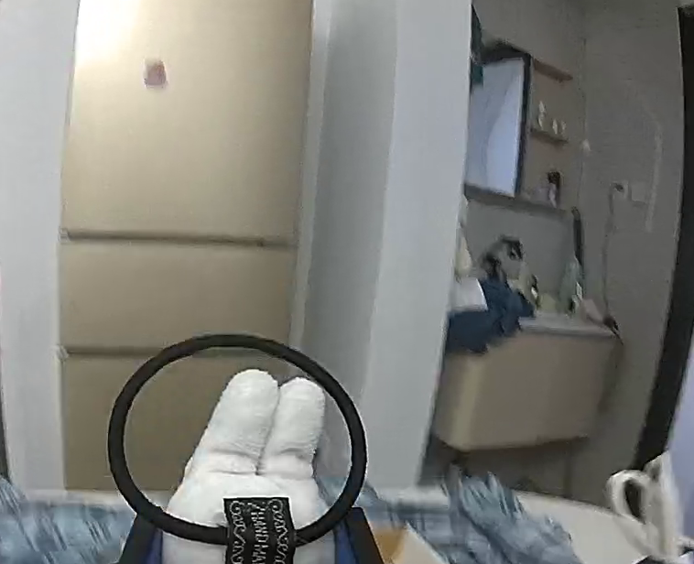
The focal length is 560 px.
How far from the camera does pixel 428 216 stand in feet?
4.994

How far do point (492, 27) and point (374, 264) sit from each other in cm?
127.0

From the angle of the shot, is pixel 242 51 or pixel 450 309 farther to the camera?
pixel 450 309

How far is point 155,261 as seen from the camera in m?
1.151

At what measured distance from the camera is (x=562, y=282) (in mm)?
2258

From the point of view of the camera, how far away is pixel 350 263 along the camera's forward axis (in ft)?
5.332

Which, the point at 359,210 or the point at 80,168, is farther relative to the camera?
the point at 359,210

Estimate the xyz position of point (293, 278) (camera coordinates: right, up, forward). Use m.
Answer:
(-0.122, 0.007, 1.291)

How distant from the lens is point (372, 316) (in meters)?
1.501

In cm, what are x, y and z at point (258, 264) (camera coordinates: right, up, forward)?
(-19.6, 4.1, 125.2)

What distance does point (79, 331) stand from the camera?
1.095 m

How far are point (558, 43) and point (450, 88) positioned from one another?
1121 mm

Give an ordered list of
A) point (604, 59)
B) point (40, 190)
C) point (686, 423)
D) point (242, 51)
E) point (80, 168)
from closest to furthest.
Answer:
point (80, 168), point (242, 51), point (40, 190), point (686, 423), point (604, 59)

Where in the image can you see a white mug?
(640, 502)

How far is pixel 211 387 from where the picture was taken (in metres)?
1.231

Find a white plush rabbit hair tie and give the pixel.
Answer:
(251, 482)

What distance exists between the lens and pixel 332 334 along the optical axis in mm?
1695

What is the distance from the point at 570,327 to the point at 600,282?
0.568 meters

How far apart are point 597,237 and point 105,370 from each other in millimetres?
2004
